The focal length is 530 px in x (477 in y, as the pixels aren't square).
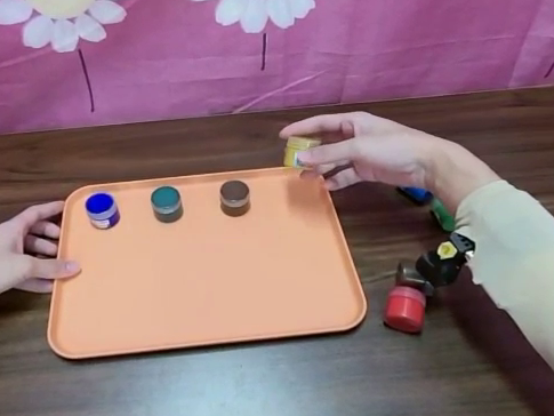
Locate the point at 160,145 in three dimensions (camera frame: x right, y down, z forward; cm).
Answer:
(-15.3, -9.0, 67.2)

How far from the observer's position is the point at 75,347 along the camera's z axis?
0.492m

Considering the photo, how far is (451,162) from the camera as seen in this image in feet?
1.568

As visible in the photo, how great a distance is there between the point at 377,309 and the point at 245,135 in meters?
0.291

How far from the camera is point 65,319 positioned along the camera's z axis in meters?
0.508

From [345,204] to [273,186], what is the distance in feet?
0.280

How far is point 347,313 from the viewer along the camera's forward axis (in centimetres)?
52.9

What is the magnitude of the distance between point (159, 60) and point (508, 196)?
0.422 m

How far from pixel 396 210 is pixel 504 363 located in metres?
0.191

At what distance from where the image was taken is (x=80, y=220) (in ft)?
1.898

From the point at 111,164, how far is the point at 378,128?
33.4 cm

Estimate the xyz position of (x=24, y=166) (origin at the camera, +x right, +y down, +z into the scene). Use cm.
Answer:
(-31.9, -5.6, 63.4)

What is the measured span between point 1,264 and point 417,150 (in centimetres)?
39.1

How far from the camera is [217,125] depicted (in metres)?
0.700

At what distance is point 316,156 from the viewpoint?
0.519 meters

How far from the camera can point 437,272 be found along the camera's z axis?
0.488m

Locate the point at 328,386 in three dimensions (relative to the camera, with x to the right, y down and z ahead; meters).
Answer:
(0.043, 0.171, 0.504)

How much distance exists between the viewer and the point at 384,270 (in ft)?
1.874
